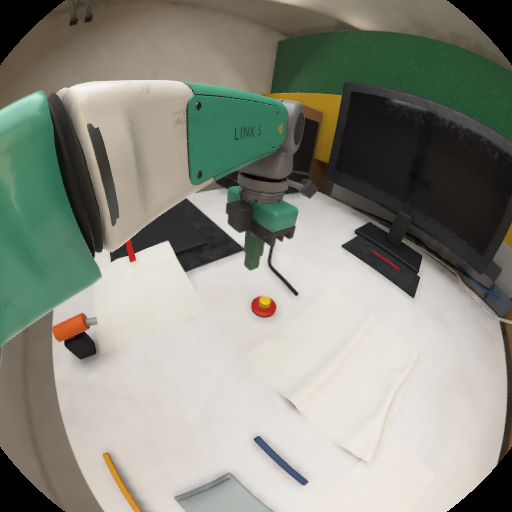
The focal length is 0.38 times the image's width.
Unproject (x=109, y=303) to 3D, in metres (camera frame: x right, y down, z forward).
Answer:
(-0.399, 0.129, 0.408)

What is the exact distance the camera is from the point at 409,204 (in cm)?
72.7

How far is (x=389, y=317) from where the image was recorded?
1.600ft

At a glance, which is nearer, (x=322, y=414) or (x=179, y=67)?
(x=322, y=414)

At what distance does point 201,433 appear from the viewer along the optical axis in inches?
9.03

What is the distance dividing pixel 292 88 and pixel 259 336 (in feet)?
8.105

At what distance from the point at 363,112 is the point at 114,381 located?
4.670 ft

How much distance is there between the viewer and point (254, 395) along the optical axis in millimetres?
306

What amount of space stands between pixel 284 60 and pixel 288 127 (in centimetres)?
261.5

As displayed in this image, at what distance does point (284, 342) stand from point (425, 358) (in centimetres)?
45.8

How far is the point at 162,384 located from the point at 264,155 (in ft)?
1.370

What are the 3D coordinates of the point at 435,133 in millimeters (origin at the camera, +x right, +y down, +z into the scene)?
(828, -565, 475)

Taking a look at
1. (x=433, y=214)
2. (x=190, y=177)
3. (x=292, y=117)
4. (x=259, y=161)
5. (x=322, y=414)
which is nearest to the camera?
(x=190, y=177)

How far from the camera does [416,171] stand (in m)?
0.637

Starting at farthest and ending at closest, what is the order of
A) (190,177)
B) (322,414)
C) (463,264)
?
(463,264)
(322,414)
(190,177)

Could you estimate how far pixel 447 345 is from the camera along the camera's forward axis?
0.380 meters

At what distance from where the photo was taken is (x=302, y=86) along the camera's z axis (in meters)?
1.508

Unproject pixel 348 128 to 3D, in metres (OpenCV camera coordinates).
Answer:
(0.519, -0.715, 0.827)

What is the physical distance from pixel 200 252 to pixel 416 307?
2.682 feet

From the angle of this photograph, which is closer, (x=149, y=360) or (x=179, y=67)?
(x=149, y=360)

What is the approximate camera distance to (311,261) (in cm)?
67.4

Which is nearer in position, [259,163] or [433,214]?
[259,163]

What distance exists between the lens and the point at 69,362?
248mm
